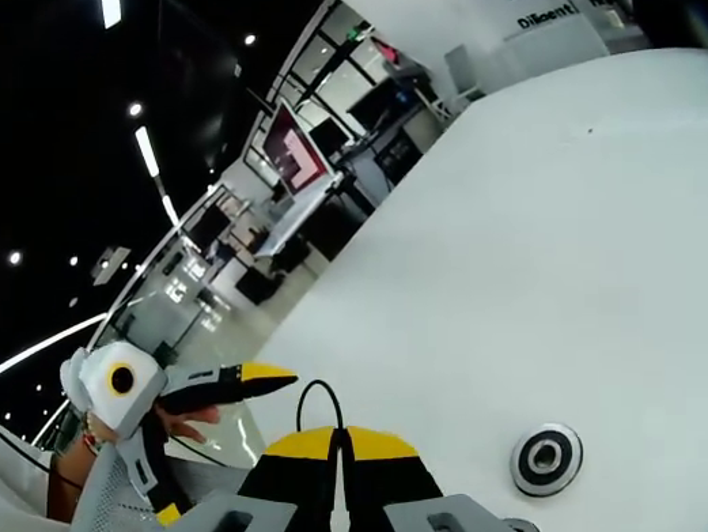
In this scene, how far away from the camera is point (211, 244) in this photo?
351.0cm

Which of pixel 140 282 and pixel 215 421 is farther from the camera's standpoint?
pixel 140 282

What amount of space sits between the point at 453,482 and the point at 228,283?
12.896ft

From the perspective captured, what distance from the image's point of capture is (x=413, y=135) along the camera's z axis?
7.133 ft

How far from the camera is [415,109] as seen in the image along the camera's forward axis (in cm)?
216.5

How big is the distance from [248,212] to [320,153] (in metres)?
4.166

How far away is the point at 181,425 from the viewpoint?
243 mm

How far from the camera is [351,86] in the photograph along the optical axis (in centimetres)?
339.9

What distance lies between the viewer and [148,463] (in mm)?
137

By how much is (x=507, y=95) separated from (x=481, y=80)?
125.9cm

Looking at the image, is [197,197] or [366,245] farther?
[197,197]

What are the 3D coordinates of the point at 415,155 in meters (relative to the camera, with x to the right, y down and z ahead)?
(0.500, -0.900, 2.188)

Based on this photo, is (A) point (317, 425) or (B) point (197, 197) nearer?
(A) point (317, 425)

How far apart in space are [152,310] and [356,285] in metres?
5.504

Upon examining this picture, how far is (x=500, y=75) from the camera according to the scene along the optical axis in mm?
1454

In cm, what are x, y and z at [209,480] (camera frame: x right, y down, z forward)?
(-14.0, 20.9, 19.7)

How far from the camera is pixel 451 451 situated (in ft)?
0.517
